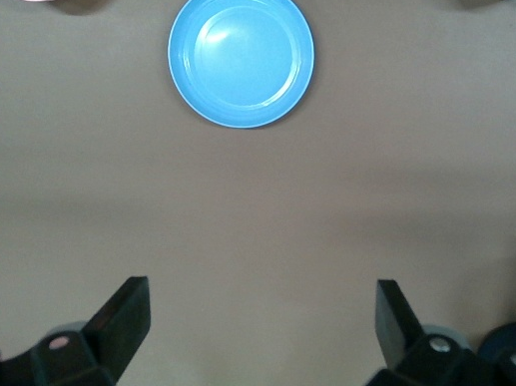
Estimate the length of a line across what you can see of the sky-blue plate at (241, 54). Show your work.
True size ≈ 20.2 cm
Opposite edges: (167, 53), (314, 53)
Apparent size = 314 - 167 = 147 px
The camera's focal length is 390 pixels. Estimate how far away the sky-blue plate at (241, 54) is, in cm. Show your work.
Distance from the camera = focal length · true size / apparent size = 390 · 20.2 / 147 = 53.6 cm
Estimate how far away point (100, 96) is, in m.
0.556
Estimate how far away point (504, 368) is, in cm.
9.5
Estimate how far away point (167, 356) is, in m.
0.628
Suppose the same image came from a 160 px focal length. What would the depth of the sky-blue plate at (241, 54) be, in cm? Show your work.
Distance from the camera = focal length · true size / apparent size = 160 · 20.2 / 147 = 22.0 cm
